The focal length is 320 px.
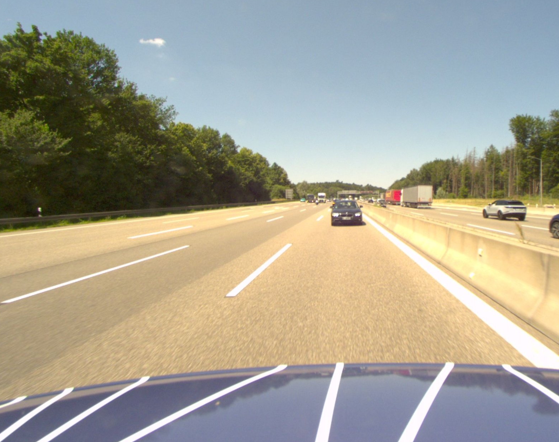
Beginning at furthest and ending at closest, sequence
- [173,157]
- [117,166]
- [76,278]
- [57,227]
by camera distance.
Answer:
1. [173,157]
2. [117,166]
3. [57,227]
4. [76,278]

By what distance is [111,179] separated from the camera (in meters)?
38.4

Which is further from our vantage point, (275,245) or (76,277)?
(275,245)

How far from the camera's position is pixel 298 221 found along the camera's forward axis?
77.4 feet

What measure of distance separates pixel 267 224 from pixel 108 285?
14.1 metres

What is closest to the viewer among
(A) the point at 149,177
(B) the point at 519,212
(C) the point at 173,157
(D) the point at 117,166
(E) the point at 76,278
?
(E) the point at 76,278

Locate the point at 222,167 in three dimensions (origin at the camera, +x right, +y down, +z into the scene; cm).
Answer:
(-1018, -1044, 6575)

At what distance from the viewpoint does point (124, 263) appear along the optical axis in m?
10.2

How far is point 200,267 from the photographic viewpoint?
886 centimetres

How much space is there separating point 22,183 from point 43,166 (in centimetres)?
200

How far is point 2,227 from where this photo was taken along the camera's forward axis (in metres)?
25.8

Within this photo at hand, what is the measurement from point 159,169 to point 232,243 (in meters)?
36.6

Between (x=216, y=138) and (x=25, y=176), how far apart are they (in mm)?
41775

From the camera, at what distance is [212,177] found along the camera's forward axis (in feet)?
204

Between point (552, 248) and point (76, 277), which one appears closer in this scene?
point (76, 277)

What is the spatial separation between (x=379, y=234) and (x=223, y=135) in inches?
2420

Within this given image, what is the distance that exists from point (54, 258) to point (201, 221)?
15489 millimetres

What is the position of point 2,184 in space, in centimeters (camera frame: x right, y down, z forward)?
(-1947, -280, 2783)

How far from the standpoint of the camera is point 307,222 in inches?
872

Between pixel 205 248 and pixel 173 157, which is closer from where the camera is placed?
pixel 205 248

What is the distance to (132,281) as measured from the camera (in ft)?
25.6

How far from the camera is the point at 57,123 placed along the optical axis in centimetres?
3100

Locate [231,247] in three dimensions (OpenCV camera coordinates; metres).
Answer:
(-1.52, 0.91, 12.15)
